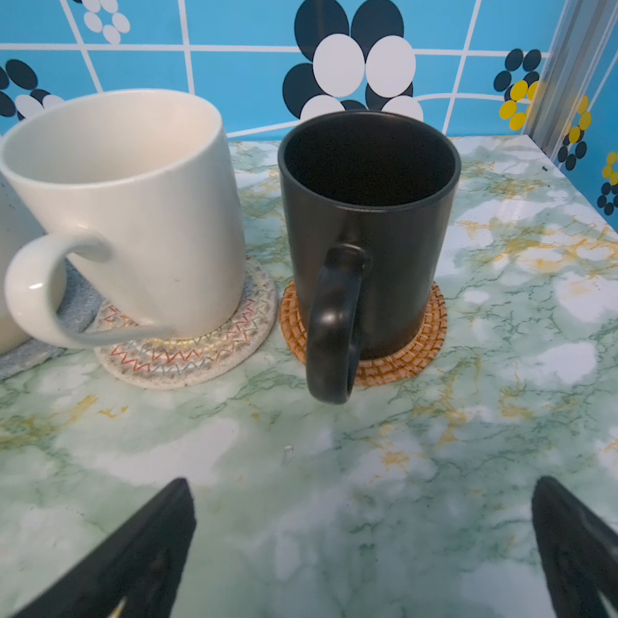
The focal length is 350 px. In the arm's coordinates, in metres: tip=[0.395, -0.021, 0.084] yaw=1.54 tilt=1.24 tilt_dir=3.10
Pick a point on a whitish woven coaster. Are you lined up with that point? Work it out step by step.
Whitish woven coaster: at (154, 364)
Going straight down, the gripper lands at: (345, 557)
Gap right in the image ≈ -0.107 m
Gap up in the image ≈ 0.079 m
Image right, in the arm's axes = (cos(yaw), sin(yaw)) = (cos(1.54), sin(1.54)) = (0.031, 1.000)
Image up, in the arm's axes = (-sin(yaw), cos(yaw)) = (-1.000, 0.031)
Move = gap right × image right + gap up × image up = -0.107 × (0.031, 1.000) + 0.079 × (-1.000, 0.031) = (-0.082, -0.105) m
Goal = tip + move = (0.395, -0.021) + (-0.082, -0.105) = (0.313, -0.126) m
Distance to move = √((-0.082)² + (-0.105)²) = 0.133 m
Lined up (within 0.02 m)? 0.133 ≥ 0.02, so no
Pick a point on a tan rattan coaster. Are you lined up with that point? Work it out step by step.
Tan rattan coaster: at (381, 371)
Going straight down, the gripper lands at: (345, 557)
Gap right in the image ≈ 0.018 m
Gap up in the image ≈ 0.082 m
Image right, in the arm's axes = (cos(yaw), sin(yaw)) = (cos(1.54), sin(1.54)) = (0.031, 1.000)
Image up, in the arm's axes = (-sin(yaw), cos(yaw)) = (-1.000, 0.031)
Move = gap right × image right + gap up × image up = 0.018 × (0.031, 1.000) + 0.082 × (-1.000, 0.031) = (-0.081, 0.021) m
Goal = tip + move = (0.395, -0.021) + (-0.081, 0.021) = (0.314, 0.000) m
Distance to move = √((-0.081)² + 0.021²) = 0.084 m
Lined up (within 0.02 m)? 0.084 ≥ 0.02, so no
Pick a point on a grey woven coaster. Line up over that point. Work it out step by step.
Grey woven coaster: at (81, 299)
Going straight down, the gripper lands at: (345, 557)
Gap right in the image ≈ -0.170 m
Gap up in the image ≈ 0.121 m
Image right, in the arm's axes = (cos(yaw), sin(yaw)) = (cos(1.54), sin(1.54)) = (0.031, 1.000)
Image up, in the arm's axes = (-sin(yaw), cos(yaw)) = (-1.000, 0.031)
Move = gap right × image right + gap up × image up = -0.170 × (0.031, 1.000) + 0.121 × (-1.000, 0.031) = (-0.126, -0.166) m
Goal = tip + move = (0.395, -0.021) + (-0.126, -0.166) = (0.269, -0.187) m
Distance to move = √((-0.126)² + (-0.166)²) = 0.208 m
Lined up before the move (within 0.02 m)? 0.208 ≥ 0.02, so no
